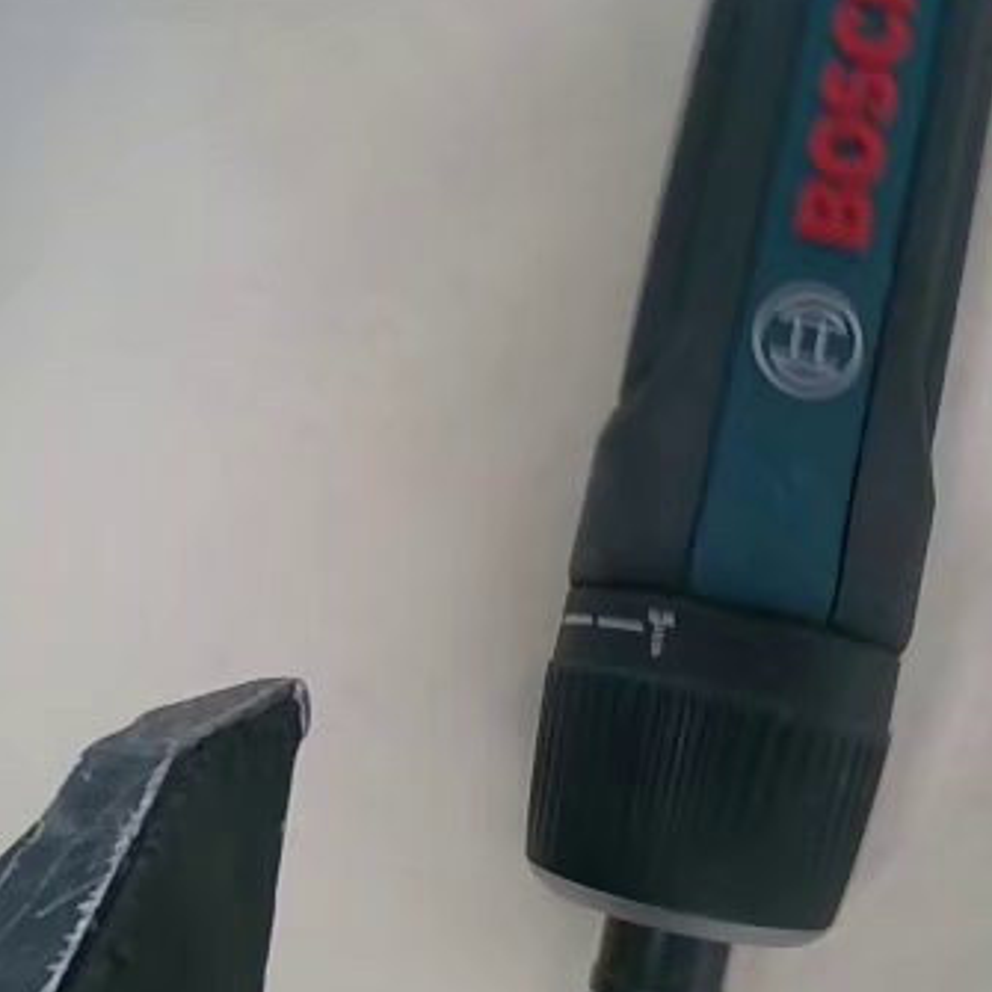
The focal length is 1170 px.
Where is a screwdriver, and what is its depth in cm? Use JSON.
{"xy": [762, 498], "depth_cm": 11.6}
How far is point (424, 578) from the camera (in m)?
0.144
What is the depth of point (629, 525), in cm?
11.9
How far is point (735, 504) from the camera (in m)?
0.116
